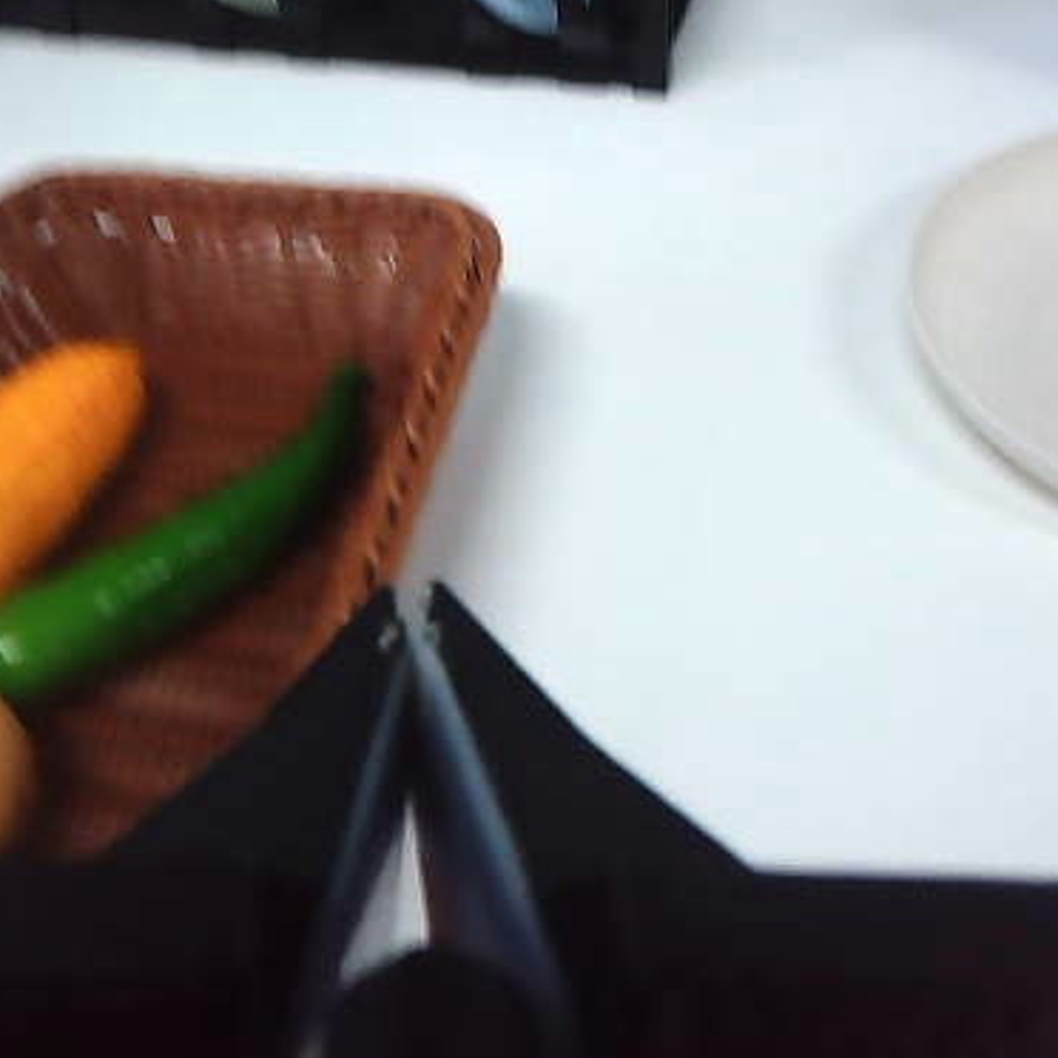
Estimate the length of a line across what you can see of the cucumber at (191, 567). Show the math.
Physical size ≈ 3.1 cm
Opposite edges: (159, 519), (218, 606)
Size in the image = √((218 − 159)² + (606 − 519)²) = 105 px
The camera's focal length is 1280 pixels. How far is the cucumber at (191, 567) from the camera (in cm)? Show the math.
Depth = focal length × physical size / size in the image = 1280 × 3.1 / 105 = 37.8 cm
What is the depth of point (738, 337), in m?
0.469
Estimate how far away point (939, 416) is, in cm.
42.9
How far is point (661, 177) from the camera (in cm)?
54.2
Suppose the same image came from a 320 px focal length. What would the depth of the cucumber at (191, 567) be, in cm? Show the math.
Depth = focal length × physical size / size in the image = 320 × 3.1 / 105 = 9.4 cm
